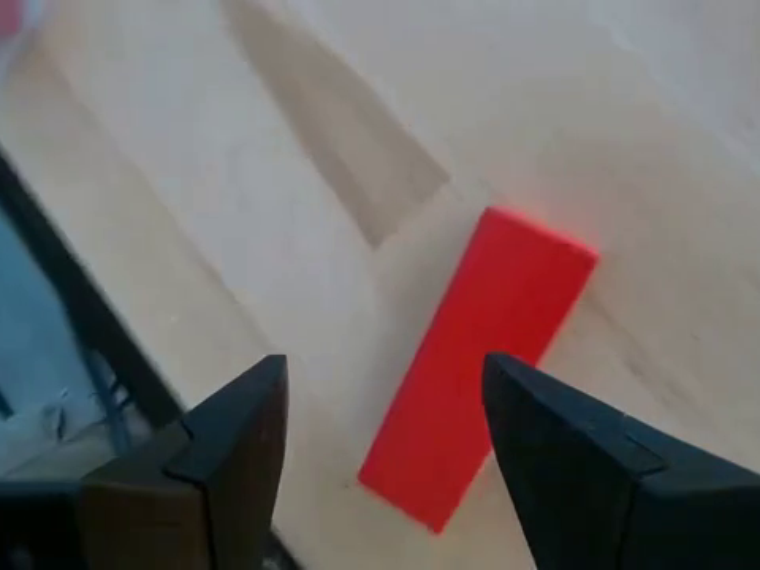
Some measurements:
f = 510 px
> In the wrist camera image, what side-to-side and up-down translation aligns the tool tip with the red block located at x=524, y=269? In m, please. Reply in plain English.
You'd go 0.034 meters to the right and 0.015 meters up.
> How deep is the red block located at x=524, y=269 relative to the fingertips, in the gripper's pointing direction? In m, please. Reply in plain English.
Roughly 0.023 meters ahead of the tips.
